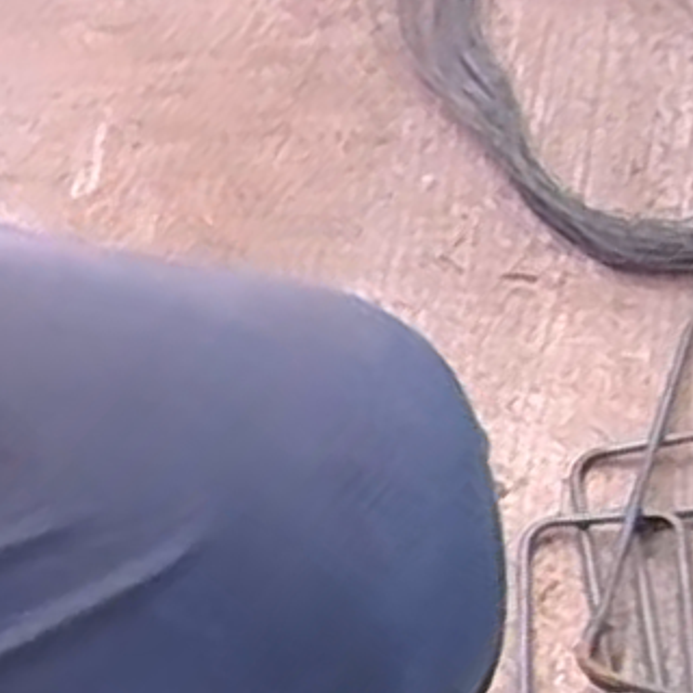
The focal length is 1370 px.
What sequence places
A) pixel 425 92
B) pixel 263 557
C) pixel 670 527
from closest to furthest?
1. pixel 263 557
2. pixel 670 527
3. pixel 425 92

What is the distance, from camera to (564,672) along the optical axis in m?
0.57

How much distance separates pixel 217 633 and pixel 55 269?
8.9cm

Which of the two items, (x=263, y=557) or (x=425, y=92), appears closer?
(x=263, y=557)

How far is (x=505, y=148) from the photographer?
0.80m

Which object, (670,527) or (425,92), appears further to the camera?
(425,92)

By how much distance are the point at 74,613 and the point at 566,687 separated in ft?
1.12

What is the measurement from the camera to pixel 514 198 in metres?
0.77

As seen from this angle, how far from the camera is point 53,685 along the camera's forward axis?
0.28 m

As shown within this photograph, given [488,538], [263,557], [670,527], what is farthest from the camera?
[670,527]

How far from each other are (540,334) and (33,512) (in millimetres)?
466

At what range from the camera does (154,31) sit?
91.9 centimetres

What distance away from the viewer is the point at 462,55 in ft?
2.83

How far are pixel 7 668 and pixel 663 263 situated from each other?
1.691ft

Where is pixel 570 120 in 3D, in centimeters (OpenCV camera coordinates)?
(13.1, -13.2, 82.3)

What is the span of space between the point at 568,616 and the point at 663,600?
0.135 feet

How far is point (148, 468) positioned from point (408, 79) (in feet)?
2.03

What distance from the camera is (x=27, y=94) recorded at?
875mm

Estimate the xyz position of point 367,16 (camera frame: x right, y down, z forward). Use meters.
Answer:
(0.013, -0.216, 0.920)

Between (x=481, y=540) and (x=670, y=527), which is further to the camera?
(x=670, y=527)

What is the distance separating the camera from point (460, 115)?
825 millimetres

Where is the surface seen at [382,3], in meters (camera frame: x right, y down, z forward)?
(0.023, -0.224, 0.921)

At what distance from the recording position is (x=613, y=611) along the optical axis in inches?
23.30
